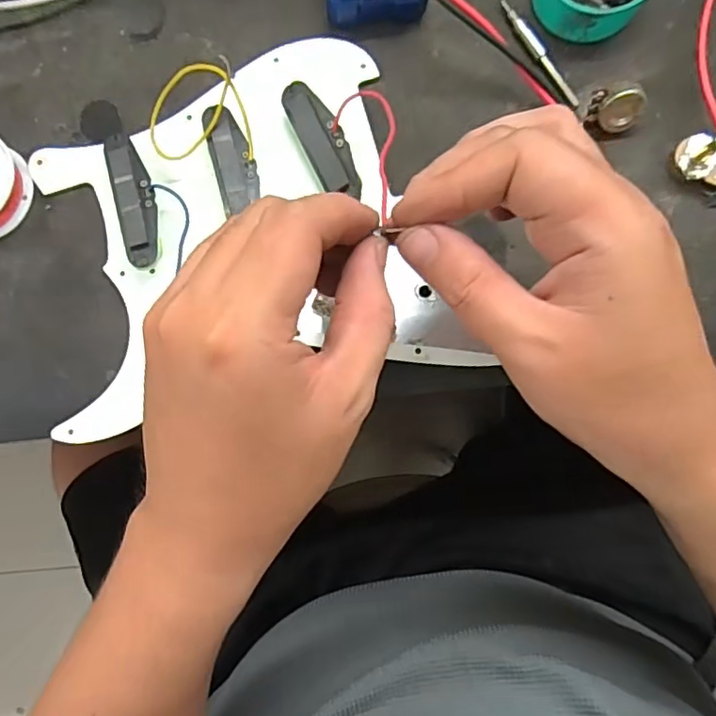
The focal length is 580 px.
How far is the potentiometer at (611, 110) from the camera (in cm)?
31.6
